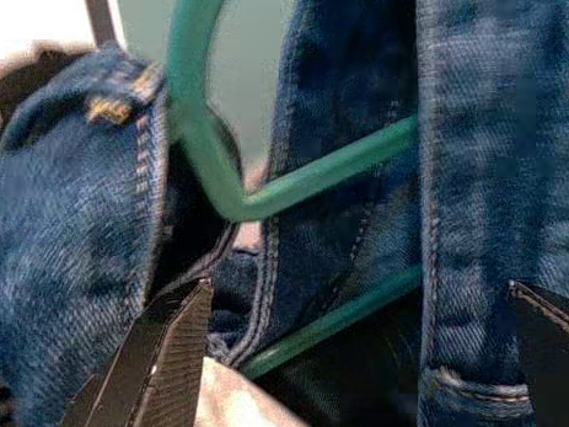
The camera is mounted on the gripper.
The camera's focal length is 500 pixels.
The distance from the camera to the spot at pixel <359, 102> is 5 in.
Seen from the camera, the spot at pixel <545, 153> lies at a depth of 4 in.
The estimated depth of the spot at pixel <562, 60> from the camera is 4 in.
The difference in camera distance, the spot at pixel <284, 121> minus the spot at pixel <495, 16>, is 1 in.
The spot at pixel <481, 278> has a depth from the camera of 5 in.
